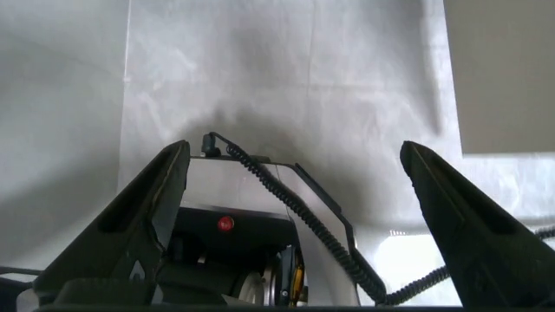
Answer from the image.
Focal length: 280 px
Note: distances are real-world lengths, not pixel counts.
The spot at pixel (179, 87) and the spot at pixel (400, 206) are 67.2 cm apart.
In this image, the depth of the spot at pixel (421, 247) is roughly 67.0 cm.
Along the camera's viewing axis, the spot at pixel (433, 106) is 66.2 cm out.
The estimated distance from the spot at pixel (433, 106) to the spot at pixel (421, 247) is 33.2 cm.
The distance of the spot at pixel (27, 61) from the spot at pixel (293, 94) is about 58.9 cm.
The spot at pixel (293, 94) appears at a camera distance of 74.3 cm.
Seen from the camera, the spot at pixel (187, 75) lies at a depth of 81.7 cm.
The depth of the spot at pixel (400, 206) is 68.0 cm.
